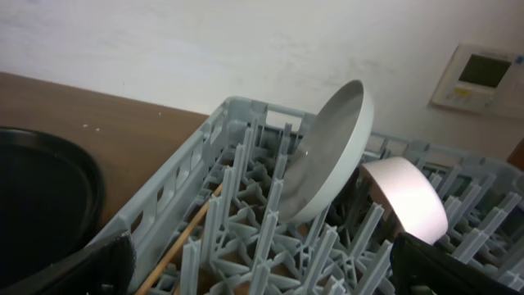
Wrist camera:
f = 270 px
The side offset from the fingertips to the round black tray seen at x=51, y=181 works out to 27.4 centimetres left.
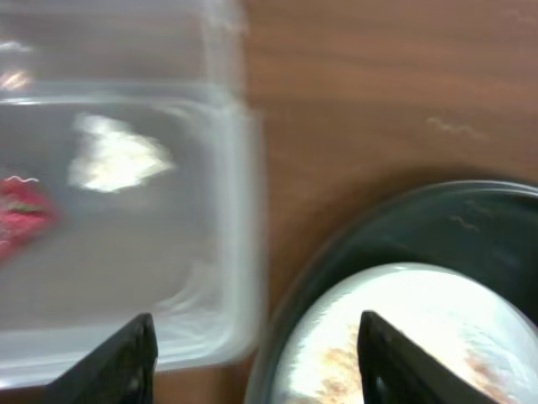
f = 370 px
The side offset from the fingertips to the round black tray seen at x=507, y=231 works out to 18.6 centimetres right.
